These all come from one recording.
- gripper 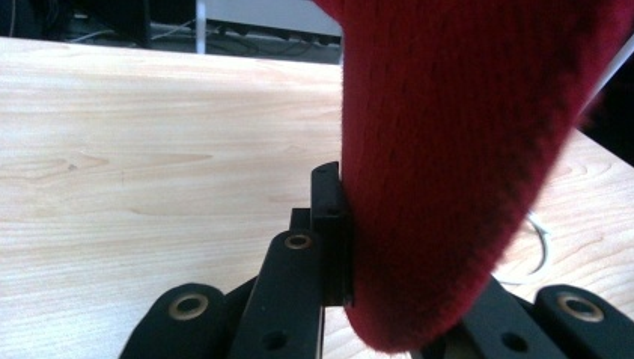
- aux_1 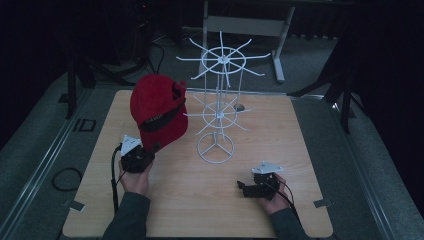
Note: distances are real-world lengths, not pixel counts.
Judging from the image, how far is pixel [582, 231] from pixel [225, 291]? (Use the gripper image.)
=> 33.0 centimetres
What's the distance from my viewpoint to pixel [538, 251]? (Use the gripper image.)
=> 27.2 centimetres
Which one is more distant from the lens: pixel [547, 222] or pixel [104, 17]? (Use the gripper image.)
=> pixel [104, 17]
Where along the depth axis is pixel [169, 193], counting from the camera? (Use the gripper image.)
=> 22.2 centimetres
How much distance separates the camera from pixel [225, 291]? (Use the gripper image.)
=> 18.2 centimetres
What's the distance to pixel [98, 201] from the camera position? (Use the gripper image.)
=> 20.5 centimetres
